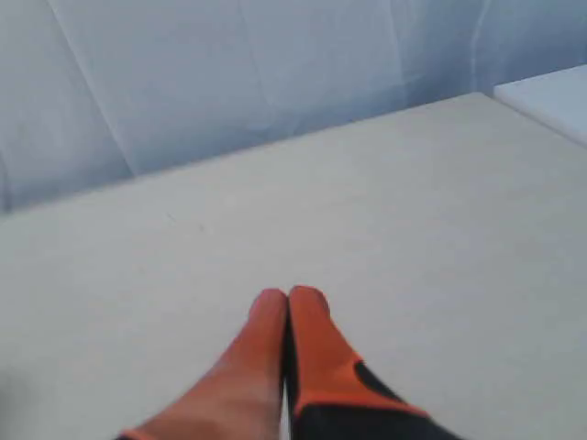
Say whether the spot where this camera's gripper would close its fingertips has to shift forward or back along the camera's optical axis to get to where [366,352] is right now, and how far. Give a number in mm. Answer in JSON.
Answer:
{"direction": "forward", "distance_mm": 207}

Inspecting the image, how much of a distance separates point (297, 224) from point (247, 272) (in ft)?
0.269

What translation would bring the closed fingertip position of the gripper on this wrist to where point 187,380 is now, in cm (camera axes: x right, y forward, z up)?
(-7.9, 22.5, -10.5)

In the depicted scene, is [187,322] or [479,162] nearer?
[187,322]

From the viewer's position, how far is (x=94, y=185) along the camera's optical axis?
0.710m

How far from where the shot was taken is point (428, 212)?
17.71 inches

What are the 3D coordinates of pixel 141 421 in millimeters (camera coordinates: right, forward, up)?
(-107, 326, -157)

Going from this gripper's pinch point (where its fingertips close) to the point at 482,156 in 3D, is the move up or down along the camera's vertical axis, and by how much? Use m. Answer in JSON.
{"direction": "up", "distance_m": 0.083}

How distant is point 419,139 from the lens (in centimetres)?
58.3

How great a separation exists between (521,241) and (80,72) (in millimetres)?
577

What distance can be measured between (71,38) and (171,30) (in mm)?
129

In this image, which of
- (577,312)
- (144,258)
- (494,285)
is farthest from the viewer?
(144,258)

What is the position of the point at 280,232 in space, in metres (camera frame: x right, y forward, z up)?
(-0.013, 0.479, -0.033)

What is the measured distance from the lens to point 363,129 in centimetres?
64.9

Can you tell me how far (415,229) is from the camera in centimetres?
43.1

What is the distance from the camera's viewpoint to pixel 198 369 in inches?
13.84

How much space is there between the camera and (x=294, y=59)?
0.653 meters

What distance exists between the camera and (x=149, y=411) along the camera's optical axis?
13.03 inches

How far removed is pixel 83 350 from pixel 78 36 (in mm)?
412

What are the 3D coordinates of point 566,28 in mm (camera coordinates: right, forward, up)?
(417, 692, 262)

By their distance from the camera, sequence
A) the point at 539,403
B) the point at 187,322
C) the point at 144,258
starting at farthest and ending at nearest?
the point at 144,258 > the point at 187,322 > the point at 539,403

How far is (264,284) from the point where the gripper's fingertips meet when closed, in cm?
30.0

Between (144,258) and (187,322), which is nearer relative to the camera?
(187,322)

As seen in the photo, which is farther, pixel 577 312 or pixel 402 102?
pixel 402 102

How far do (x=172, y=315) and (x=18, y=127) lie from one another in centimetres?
42.4

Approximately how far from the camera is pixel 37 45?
0.598 meters

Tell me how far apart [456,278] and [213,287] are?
0.218 meters
